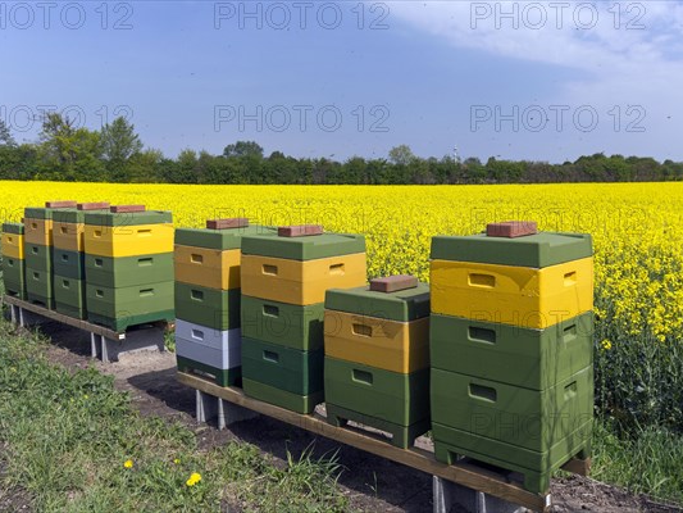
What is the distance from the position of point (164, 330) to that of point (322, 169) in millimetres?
34388

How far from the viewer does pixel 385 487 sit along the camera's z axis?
467cm

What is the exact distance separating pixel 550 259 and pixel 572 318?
0.50 meters

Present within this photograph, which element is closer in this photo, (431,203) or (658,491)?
(658,491)

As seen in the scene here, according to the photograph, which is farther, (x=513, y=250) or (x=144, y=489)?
(x=144, y=489)

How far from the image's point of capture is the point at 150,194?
29.7 meters

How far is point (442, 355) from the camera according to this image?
3996mm

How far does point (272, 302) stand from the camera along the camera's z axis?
5030 mm

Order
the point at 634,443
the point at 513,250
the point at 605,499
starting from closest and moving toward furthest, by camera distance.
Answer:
the point at 513,250 < the point at 605,499 < the point at 634,443

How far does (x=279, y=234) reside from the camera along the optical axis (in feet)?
17.2

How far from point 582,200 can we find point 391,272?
591 inches

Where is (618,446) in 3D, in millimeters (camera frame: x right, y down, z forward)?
(2233, 1535, 5054)

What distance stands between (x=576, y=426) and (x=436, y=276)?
1.30 m

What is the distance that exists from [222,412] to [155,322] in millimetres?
2859

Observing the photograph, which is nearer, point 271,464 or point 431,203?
point 271,464

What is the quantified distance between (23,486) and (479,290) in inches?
137

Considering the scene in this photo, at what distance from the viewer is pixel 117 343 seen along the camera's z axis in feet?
26.0

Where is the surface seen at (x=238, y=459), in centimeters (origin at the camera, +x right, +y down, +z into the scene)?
(-83, 164, 504)

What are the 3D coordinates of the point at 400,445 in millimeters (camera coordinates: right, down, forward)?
(401, 1285, 4255)

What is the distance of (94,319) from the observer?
26.0 ft

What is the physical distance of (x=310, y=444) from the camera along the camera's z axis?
529 centimetres

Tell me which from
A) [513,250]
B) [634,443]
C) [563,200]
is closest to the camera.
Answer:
[513,250]

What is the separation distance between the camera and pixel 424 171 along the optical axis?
132ft
